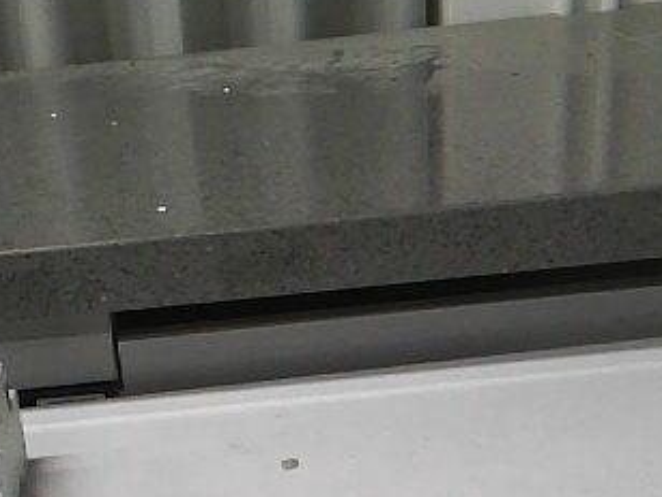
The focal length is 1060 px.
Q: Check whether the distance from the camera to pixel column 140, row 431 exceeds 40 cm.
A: yes
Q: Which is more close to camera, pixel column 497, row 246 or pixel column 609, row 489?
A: pixel column 609, row 489
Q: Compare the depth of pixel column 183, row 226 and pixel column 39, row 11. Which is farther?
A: pixel column 39, row 11
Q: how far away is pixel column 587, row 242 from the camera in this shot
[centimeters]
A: approx. 59.4 cm
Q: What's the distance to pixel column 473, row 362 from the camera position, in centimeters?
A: approx. 61.7 cm
